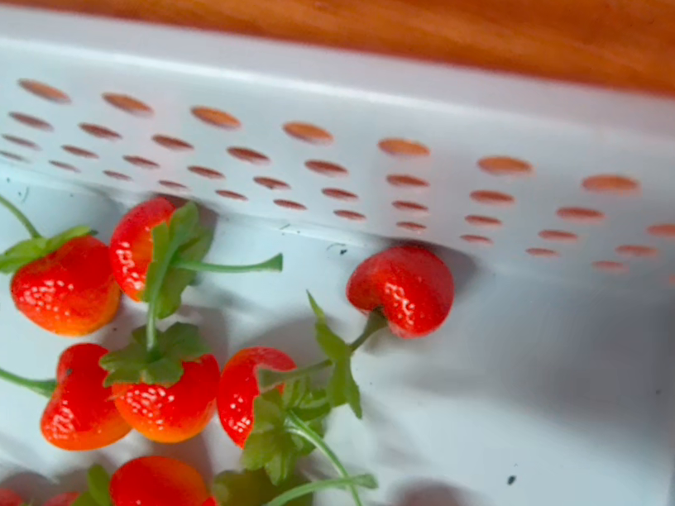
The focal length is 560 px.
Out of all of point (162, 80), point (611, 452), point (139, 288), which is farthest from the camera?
point (139, 288)

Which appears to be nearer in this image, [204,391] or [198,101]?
[198,101]

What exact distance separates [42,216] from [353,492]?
0.119 metres

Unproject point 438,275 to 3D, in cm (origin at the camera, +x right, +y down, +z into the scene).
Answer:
(2.5, 0.6, 13.9)

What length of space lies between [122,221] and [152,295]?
2.1cm

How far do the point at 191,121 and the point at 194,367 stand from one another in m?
0.072

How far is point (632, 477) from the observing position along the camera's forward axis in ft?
0.433

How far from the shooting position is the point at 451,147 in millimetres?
81

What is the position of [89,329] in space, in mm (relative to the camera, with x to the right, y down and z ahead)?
(-70, 21, 159)

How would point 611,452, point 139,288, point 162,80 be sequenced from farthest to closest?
point 139,288 → point 611,452 → point 162,80

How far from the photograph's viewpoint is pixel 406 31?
0.542 feet

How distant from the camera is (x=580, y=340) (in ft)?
0.457

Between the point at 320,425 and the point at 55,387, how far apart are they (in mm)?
73

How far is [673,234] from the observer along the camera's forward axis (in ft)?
0.296

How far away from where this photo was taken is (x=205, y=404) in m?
0.147

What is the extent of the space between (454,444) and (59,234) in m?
0.128

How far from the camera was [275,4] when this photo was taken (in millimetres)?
174

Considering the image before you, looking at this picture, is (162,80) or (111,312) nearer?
(162,80)

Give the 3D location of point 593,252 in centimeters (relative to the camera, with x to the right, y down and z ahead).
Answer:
(5.2, 0.0, 11.1)

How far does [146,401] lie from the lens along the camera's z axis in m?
0.143

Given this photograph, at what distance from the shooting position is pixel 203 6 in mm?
179

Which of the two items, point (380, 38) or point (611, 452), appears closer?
point (611, 452)

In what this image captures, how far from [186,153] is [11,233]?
0.094m
